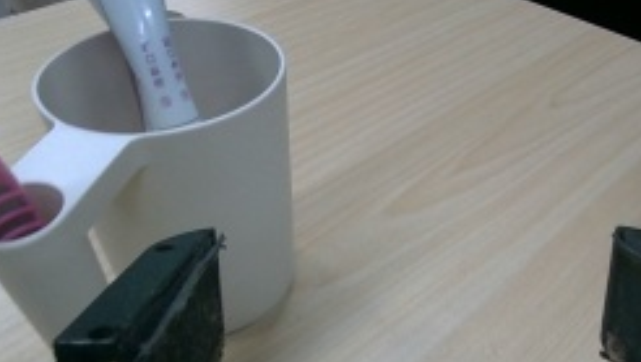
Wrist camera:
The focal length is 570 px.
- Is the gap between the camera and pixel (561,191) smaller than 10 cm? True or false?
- False.
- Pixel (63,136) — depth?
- Approximately 0.153 m.
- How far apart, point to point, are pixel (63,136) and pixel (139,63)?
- Approximately 0.036 m.
